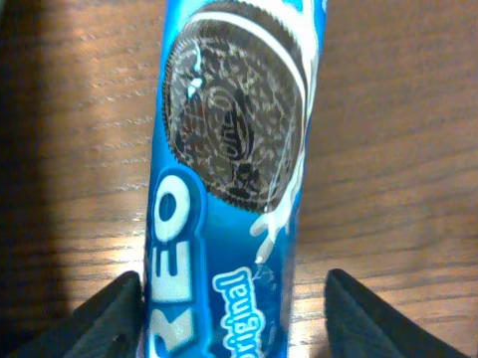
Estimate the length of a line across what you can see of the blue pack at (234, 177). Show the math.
Physical span ≈ 3.8 cm
Edge pixels: (151, 169), (301, 185)
Span in the image = sqrt((301 - 151)^2 + (185 - 169)^2) = 151 px
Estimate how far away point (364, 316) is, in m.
0.07
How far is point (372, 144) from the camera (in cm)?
11.2
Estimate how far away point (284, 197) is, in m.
0.08
